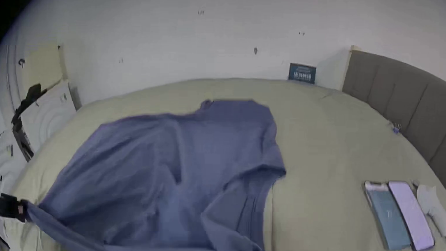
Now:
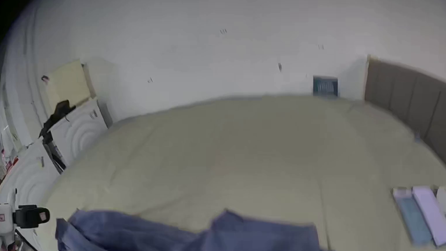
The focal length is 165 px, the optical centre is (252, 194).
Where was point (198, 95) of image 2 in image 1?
[168, 78]
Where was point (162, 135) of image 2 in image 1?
[121, 117]
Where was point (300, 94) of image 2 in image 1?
[274, 79]
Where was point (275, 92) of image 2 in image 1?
[248, 77]
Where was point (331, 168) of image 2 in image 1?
[289, 152]
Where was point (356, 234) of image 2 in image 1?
[312, 234]
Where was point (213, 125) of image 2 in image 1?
[172, 106]
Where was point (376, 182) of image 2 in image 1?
[345, 172]
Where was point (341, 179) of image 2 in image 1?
[300, 165]
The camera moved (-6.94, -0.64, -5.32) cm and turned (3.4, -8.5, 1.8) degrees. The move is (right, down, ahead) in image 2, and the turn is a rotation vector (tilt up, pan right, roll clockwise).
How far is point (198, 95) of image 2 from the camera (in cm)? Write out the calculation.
Same point in image 1: (168, 78)
Lens distortion: too large to triangulate
Depth: about 102.2 cm
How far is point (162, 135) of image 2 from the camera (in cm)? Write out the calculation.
Same point in image 1: (121, 117)
Lens distortion: too large to triangulate
Depth: about 62.2 cm
